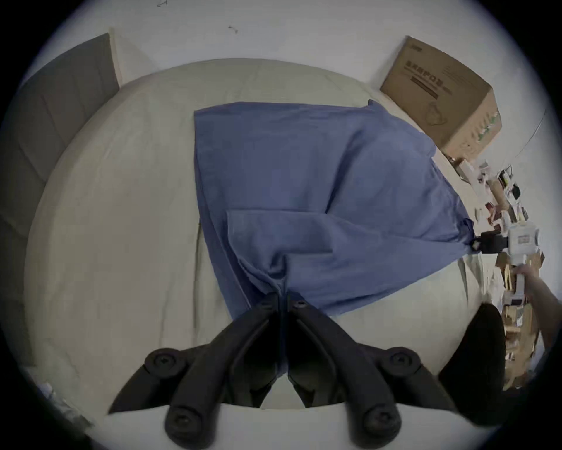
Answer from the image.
- How much distance separates the camera from the spot at (197, 278)? Answer in a sentence.
- That's 0.128 metres.
- How much distance separates the camera from the spot at (329, 157)? Answer in a sentence.
- That's 0.210 metres.
- How much distance separates the camera from the spot at (185, 296)? Answer in a sentence.
- That's 0.119 metres.
- How much distance separates the camera from the spot at (202, 307)? Answer in a sentence.
- That's 0.118 metres.
- How much distance separates the camera from the spot at (280, 267)? Answer in a sentence.
- That's 0.143 metres.
- How much distance separates the camera from the spot at (351, 299)? Answer in a sentence.
- That's 0.151 metres.
- What's the range from the camera to the spot at (215, 199)? Answer in a sentence.
- That's 0.165 metres.
- Measure the spot at (351, 299) to the spot at (329, 157), straight line. Answer in a sentence.
- I'd say 0.179 metres.
